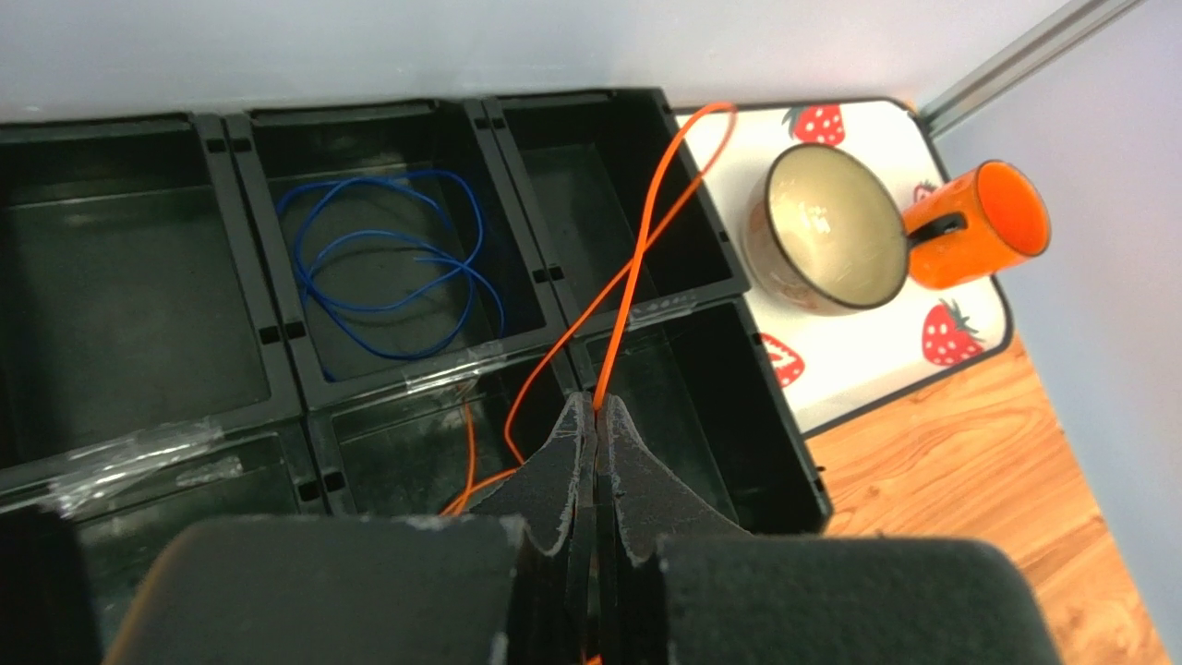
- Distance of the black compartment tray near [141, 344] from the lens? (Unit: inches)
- I'd say 11.3 in.
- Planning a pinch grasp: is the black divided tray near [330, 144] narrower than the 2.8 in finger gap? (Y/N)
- N.
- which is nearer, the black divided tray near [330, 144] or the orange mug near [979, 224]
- I'd say the black divided tray.
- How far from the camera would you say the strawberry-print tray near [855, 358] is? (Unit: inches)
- 18.9 in or so.
